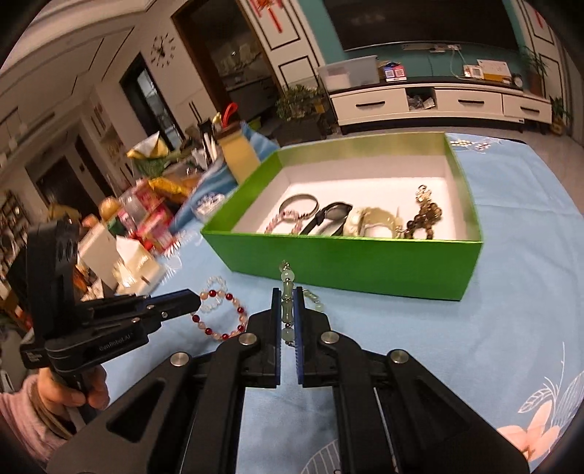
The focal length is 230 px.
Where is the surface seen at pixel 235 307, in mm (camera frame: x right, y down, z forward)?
(-58, 77, 234)

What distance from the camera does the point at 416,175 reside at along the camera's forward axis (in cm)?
28.6

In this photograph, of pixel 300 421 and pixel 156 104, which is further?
pixel 156 104

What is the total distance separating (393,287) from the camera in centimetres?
17.4

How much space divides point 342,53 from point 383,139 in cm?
188.6

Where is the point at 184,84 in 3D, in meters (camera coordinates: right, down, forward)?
(-1.322, -1.934, 2.137)

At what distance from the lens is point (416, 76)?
1.30 meters

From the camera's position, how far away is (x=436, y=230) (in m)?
0.21

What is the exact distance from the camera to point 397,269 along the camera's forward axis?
0.16 m

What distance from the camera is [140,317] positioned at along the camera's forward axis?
134mm

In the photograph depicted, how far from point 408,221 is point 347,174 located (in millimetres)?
149

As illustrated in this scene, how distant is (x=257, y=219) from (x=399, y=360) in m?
0.30

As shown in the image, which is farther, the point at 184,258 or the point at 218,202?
the point at 218,202

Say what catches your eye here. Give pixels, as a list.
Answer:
- jade bracelet (287, 306)

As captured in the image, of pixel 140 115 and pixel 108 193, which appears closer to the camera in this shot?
pixel 140 115

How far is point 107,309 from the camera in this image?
14.3 cm

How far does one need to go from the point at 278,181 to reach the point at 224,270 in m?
0.17

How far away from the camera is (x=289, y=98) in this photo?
1731mm
